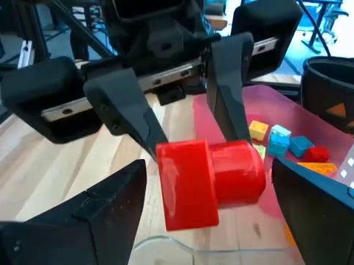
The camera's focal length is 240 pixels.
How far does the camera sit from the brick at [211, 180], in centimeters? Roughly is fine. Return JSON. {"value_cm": 8}
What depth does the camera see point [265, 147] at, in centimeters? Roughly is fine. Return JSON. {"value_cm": 44}
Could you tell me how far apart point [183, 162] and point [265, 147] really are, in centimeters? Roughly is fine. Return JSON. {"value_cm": 39}
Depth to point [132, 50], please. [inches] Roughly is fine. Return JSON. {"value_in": 6}
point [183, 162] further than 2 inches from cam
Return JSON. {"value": true}
